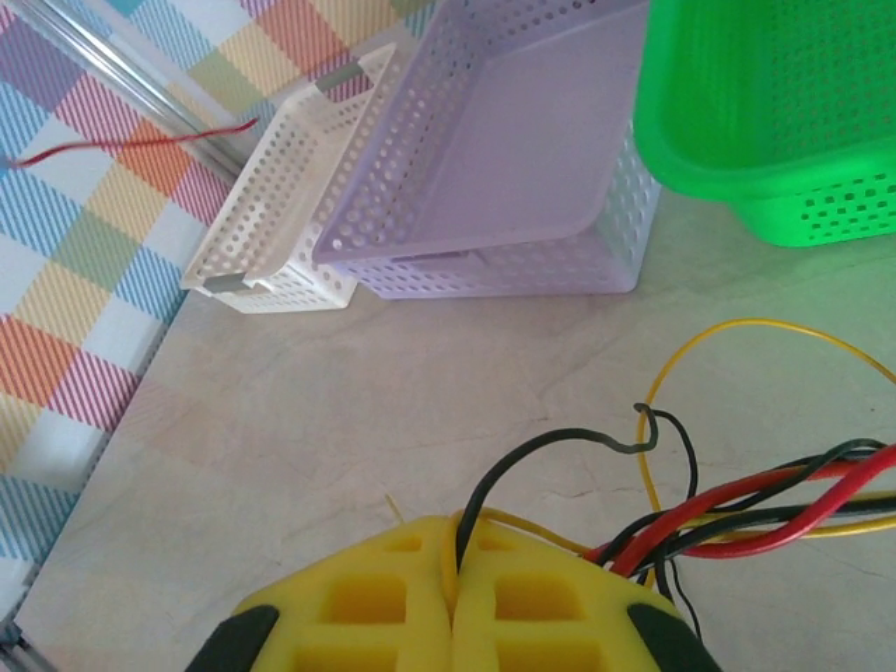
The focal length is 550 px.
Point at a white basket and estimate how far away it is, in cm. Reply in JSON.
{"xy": [277, 182], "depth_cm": 68.8}
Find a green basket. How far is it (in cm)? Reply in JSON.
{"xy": [766, 111], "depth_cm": 34.9}
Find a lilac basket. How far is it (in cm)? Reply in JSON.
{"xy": [499, 181], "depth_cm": 48.0}
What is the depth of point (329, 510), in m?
0.413
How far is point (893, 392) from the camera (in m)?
0.242
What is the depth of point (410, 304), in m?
0.476
